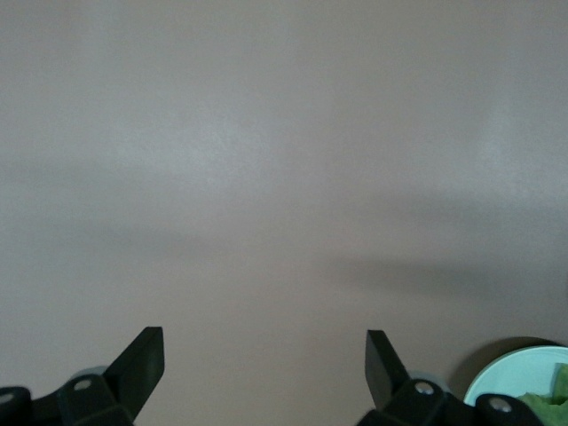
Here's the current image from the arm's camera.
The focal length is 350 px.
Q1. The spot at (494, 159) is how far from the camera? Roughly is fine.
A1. 40 centimetres

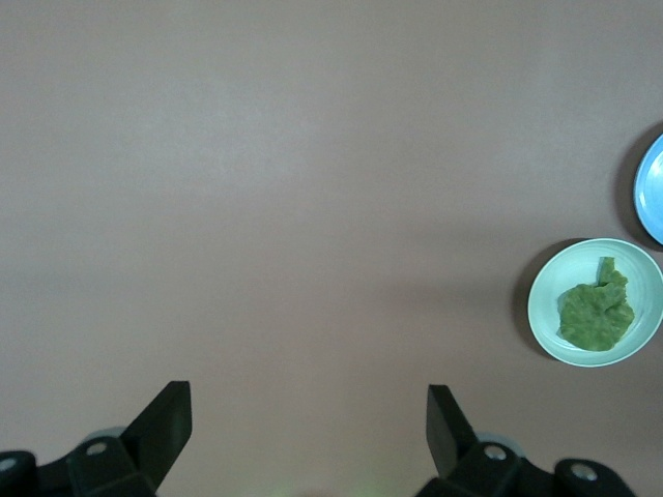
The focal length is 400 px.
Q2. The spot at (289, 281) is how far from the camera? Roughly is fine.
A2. 63 centimetres

